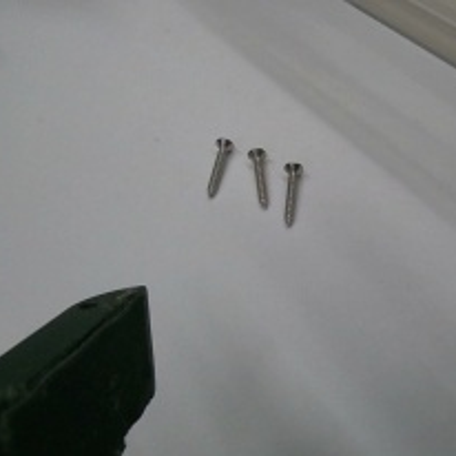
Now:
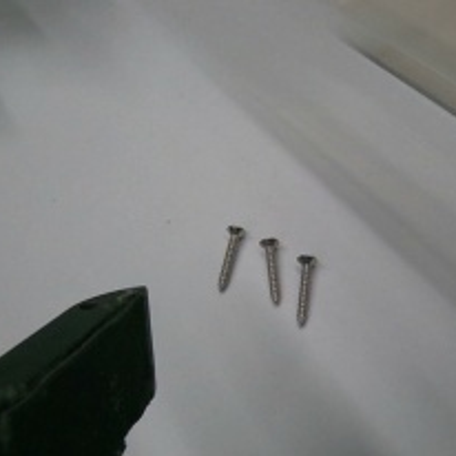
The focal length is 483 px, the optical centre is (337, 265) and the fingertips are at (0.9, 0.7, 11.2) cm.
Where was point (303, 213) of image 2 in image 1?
[289, 129]
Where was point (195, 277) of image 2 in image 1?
[185, 189]
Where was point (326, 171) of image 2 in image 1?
[311, 95]
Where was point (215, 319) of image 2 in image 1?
[204, 222]
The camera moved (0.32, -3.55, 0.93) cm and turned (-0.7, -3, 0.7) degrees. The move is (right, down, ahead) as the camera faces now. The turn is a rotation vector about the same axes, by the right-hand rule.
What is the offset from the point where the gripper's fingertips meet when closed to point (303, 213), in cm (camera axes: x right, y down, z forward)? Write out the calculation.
Same point in image 1: (289, 129)
Lens distortion: small
Corrected for the turn = (289, 129) rotated by (0.7, 3, -0.7) degrees = (313, 124)
Shift in y = 124 - 213 = -89 px
Pixels from centre = 124 - 265 = -141 px
Depth = (focal length * move down - pixels from centre * move ahead) / shift = (483 * (-3.55) - (-141) * 0.93) / (-89) = (-1714.65 - (-131.13)) / (-89) = -1583.52 / (-89) = 17.8 cm
Right of the camera = (x - centre x) * depth / focal length = (303 - 337) * 17.8 / 483 = -1.3 cm
Down from the camera = (y - centre y) * depth / focal length = (213 - 265) * 17.8 / 483 = -1.9 cm
Offset = (right, down, depth) - fingertips = (-1.3, -1.9, 17.8) - (0.9, 0.7, 11.2) = (-2.2, -2.6, 6.6) cm
Between the fingers? no
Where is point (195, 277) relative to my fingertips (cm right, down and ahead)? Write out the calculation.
Same point in image 1: (185, 189)
Lens distortion: small
Corrected for the turn = (185, 189) rotated by (0.7, 3, -0.7) degrees = (211, 186)
Shift in y = 186 - 277 = -91 px
Pixels from centre = 186 - 265 = -79 px
Depth = (focal length * move down - pixels from centre * move ahead) / shift = (483 * (-3.55) - (-79) * 0.93) / (-91) = (-1714.65 - (-73.47)) / (-91) = -1641.18 / (-91) = 18.0 cm
Right of the camera = (x - centre x) * depth / focal length = (195 - 337) * 18.0 / 483 = -5.3 cm
Down from the camera = (y - centre y) * depth / focal length = (277 - 265) * 18.0 / 483 = 0.4 cm
Offset = (right, down, depth) - fingertips = (-5.3, 0.4, 18.0) - (0.9, 0.7, 11.2) = (-6.2, -0.3, 6.8) cm
Between the fingers? no
